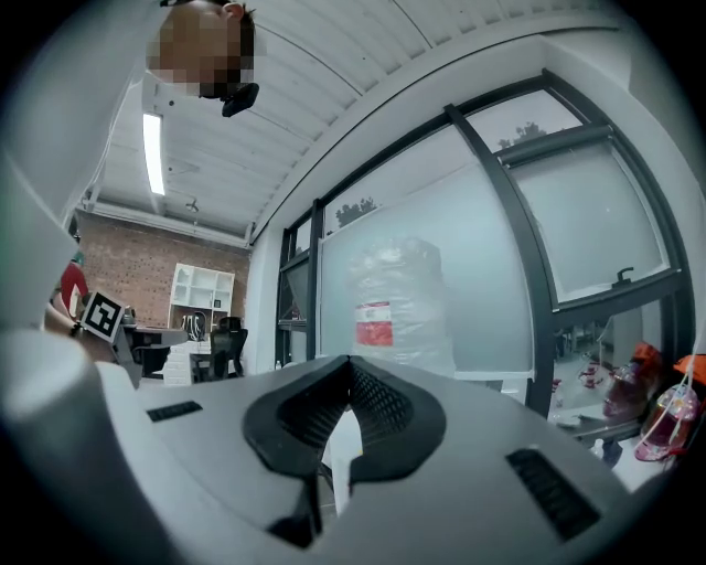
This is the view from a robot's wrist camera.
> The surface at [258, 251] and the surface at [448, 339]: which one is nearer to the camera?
surface at [448, 339]
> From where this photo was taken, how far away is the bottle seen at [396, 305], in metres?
0.35
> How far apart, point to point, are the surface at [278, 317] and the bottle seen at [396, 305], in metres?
2.21
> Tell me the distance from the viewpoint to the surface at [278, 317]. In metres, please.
2.17
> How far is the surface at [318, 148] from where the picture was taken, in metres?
1.42
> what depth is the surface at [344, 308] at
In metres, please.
1.38
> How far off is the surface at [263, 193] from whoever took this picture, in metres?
2.11
